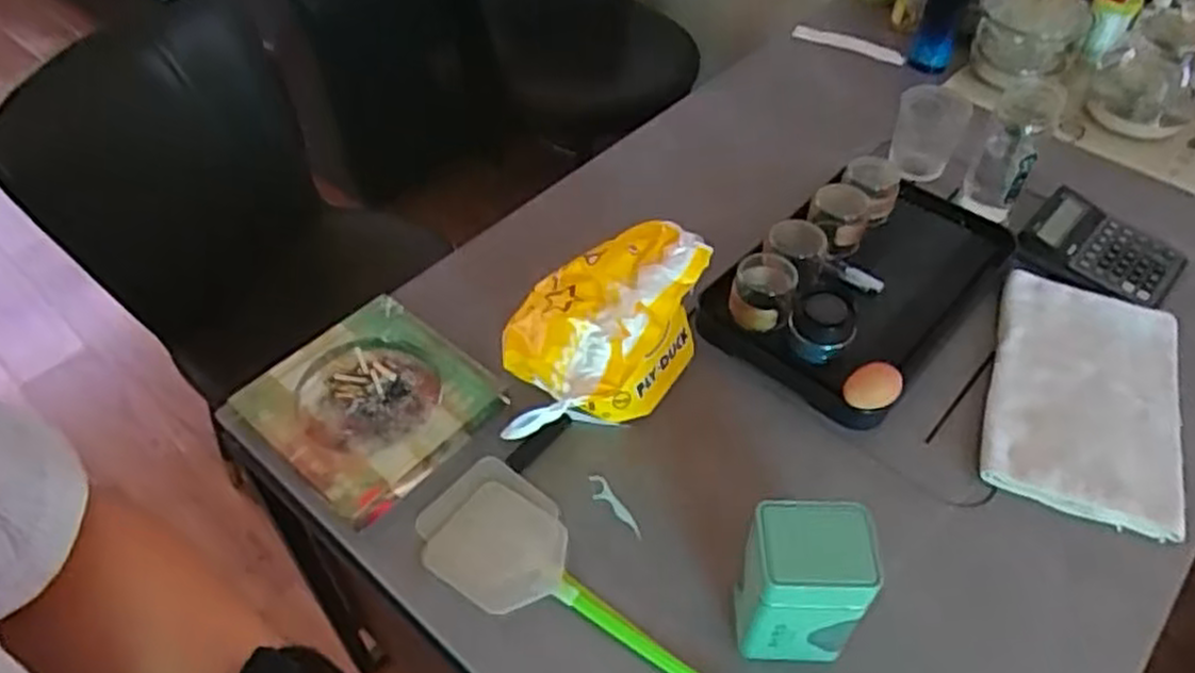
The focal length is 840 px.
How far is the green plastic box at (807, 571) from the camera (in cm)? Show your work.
Endpoints: (807, 500), (807, 662)
True span ≈ 13.2 cm
Span in the image = 662 - 500 = 162 px
Depth = focal length × true span / span in the image = 840 × 13.2 / 162 = 68.4 cm
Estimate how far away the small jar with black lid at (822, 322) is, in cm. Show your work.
Endpoints: (821, 289), (821, 365)
True span ≈ 8.1 cm
Span in the image = 365 - 289 = 76 px
Depth = focal length × true span / span in the image = 840 × 8.1 / 76 = 89.5 cm
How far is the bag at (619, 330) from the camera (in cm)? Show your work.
Endpoints: (624, 230), (622, 423)
True span ≈ 19.7 cm
Span in the image = √((624 - 622)² + (423 - 230)²) = 193 px
Depth = focal length × true span / span in the image = 840 × 19.7 / 193 = 85.7 cm
